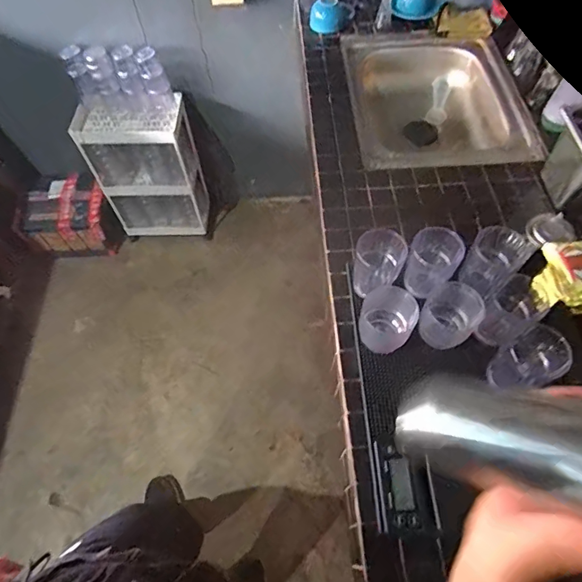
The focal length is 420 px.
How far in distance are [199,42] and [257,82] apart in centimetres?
27.6

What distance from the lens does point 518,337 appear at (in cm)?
63.3

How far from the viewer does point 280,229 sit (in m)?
1.923

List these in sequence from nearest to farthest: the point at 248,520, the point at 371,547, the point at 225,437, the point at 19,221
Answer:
1. the point at 371,547
2. the point at 248,520
3. the point at 225,437
4. the point at 19,221

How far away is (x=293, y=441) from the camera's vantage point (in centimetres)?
148.4

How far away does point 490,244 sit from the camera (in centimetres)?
75.2

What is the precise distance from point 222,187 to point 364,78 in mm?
929

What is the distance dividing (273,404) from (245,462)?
0.709ft

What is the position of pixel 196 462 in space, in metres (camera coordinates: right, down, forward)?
(-0.326, 0.591, 1.461)

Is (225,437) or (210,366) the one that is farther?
(210,366)

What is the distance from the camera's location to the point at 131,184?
1.702 m

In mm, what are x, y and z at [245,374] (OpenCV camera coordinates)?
(-174, 314, 1606)

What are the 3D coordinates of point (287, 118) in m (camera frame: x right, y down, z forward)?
(-0.017, -0.733, 1.806)

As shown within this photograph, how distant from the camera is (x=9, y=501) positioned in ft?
4.552

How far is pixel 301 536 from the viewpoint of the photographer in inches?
53.13

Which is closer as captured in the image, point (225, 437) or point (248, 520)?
point (248, 520)

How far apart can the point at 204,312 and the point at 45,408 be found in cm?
67.6

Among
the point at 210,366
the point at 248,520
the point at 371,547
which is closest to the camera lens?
the point at 371,547

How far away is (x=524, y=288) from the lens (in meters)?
0.667

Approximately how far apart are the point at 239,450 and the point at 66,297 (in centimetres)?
98.2

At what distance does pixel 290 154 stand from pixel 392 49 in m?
0.815

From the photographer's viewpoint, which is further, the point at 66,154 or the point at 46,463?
the point at 66,154

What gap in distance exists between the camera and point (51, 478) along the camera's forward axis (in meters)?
1.441
